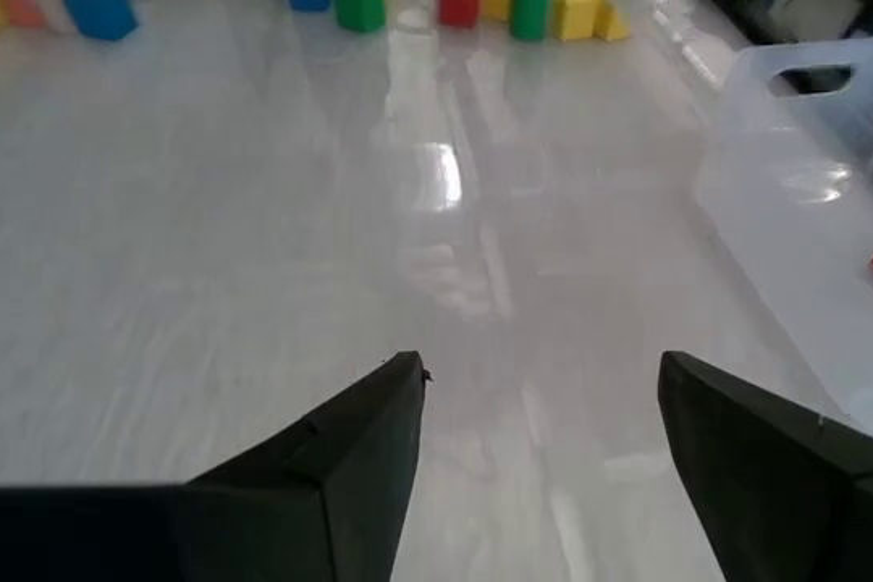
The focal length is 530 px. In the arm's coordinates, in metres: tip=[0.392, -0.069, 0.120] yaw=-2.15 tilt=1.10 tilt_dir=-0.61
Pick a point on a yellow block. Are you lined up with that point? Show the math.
Yellow block: pixel (611, 29)
Going straight down, the gripper lands at: (496, 554)
Gap right in the picture ≈ 0.099 m
Gap up in the picture ≈ 0.397 m
Picture right, in the arm's axes = (cos(yaw), sin(yaw)) = (cos(-2.15), sin(-2.15)) = (-0.547, -0.837)
Picture up, in the arm's axes = (-sin(yaw), cos(yaw)) = (0.837, -0.547)
Move = gap right × picture right + gap up × picture up = 0.099 × (-0.547, -0.837) + 0.397 × (0.837, -0.547) = (0.278, -0.300) m
Goal = tip + move = (0.392, -0.069) + (0.278, -0.300) = (0.670, -0.369) m
Distance to move = √(0.278² + (-0.300)²) = 0.409 m
Lined up (within 0.02 m)? 0.409 ≥ 0.02, so no
